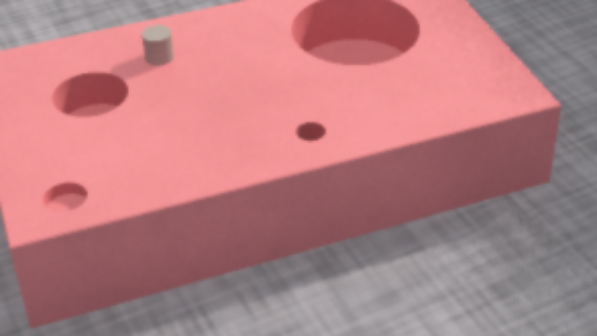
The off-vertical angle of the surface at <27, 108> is 90 degrees.
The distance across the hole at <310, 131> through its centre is 10 mm.
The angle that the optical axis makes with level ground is 41 degrees.
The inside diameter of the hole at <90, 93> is 26 mm.
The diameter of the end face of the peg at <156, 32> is 11 mm.
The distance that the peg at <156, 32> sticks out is 11 mm.
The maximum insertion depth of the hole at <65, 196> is 5 mm.
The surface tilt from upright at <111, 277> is 0 degrees.
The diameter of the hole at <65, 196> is 14 mm.
